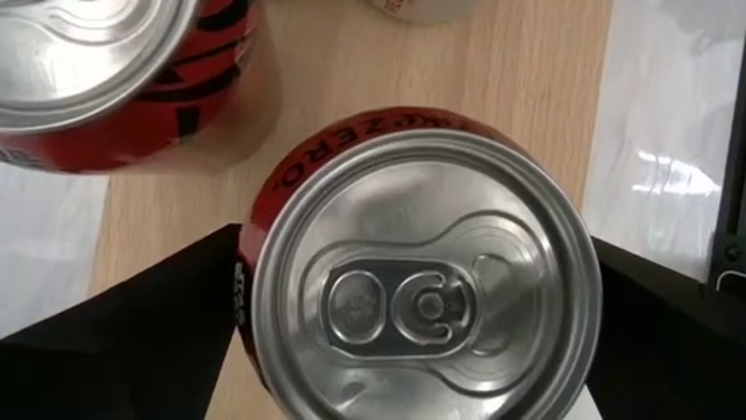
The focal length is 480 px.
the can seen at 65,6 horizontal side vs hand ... left
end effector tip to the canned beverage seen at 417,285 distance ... 0.036 m
